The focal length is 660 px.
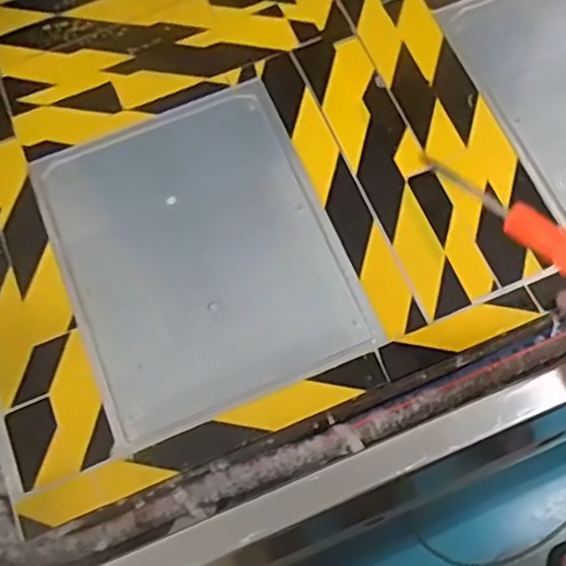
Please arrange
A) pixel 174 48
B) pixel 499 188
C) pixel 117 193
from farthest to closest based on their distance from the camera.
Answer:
pixel 174 48 → pixel 117 193 → pixel 499 188

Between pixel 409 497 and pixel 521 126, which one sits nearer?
pixel 521 126

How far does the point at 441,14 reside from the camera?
689mm

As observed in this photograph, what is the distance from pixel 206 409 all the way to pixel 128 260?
0.516ft

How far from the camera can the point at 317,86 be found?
67.0 cm

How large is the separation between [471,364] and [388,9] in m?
0.38

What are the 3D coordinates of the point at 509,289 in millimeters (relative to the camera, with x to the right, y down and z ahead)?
(194, 4, 546)

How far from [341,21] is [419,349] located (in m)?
0.35

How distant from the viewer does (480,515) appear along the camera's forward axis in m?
1.20

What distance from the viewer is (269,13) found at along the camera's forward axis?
2.351 ft

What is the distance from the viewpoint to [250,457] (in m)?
0.54

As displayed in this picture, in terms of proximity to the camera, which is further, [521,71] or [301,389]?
[521,71]

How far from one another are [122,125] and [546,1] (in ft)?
1.41

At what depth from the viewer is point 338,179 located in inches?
24.36

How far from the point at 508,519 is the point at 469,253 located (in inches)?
33.28

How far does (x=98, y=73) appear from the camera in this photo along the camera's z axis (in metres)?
0.72

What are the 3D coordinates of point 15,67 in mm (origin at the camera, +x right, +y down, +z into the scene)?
(-256, -206, 727)

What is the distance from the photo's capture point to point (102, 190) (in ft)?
2.13

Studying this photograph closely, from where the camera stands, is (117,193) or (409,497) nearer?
(117,193)

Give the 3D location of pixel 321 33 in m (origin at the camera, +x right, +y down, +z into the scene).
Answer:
(0.043, -0.246, 0.698)

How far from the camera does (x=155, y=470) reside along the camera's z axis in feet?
1.73

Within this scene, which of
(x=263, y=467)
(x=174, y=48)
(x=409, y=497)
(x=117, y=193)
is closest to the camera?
(x=263, y=467)

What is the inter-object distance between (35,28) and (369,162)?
0.38 meters
